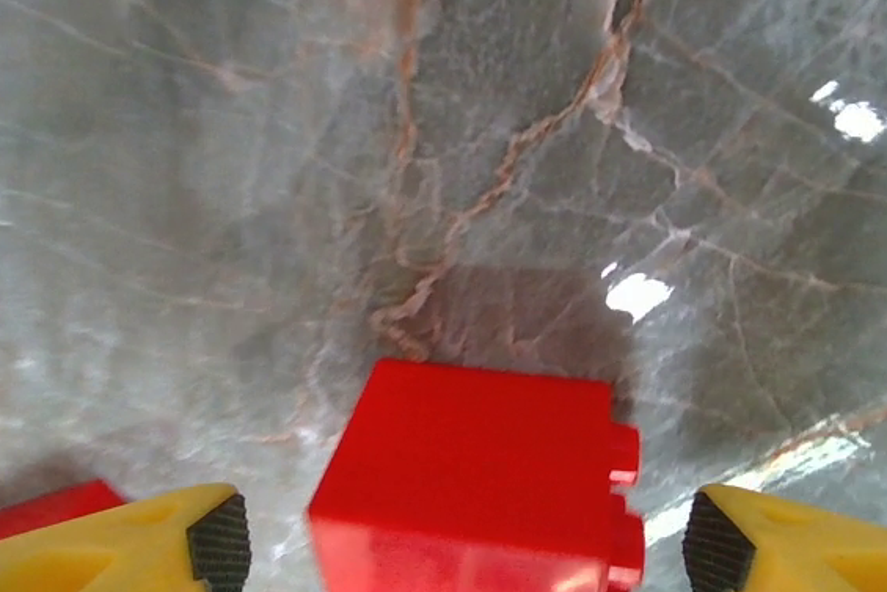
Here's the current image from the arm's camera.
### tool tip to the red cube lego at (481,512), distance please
16 mm.

